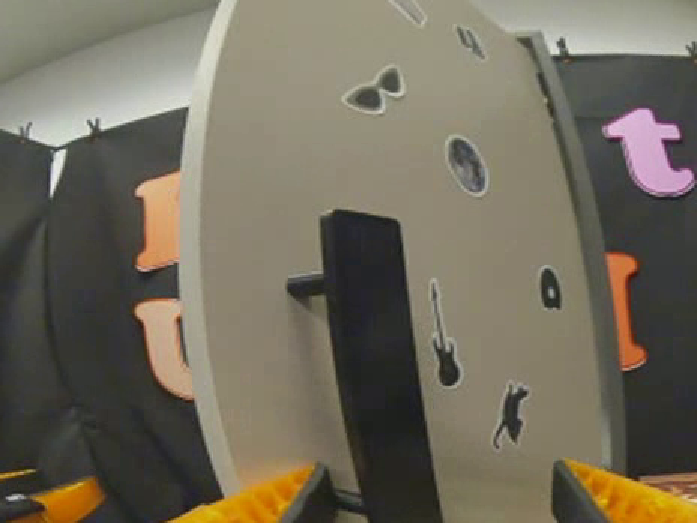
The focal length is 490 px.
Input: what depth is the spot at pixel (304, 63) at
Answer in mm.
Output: 184mm.
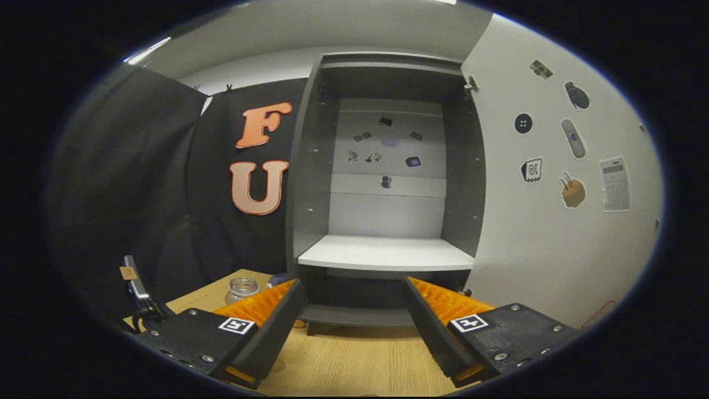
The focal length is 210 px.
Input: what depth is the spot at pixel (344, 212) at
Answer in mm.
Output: 683mm.
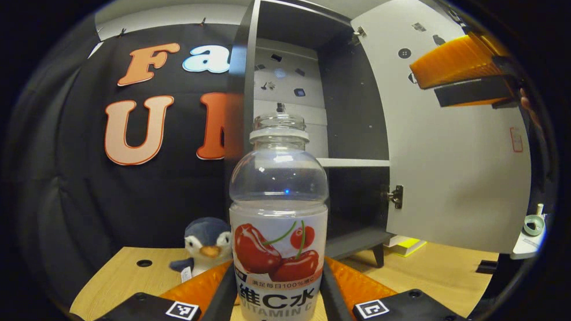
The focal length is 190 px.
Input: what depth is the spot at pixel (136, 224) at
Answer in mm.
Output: 510mm.
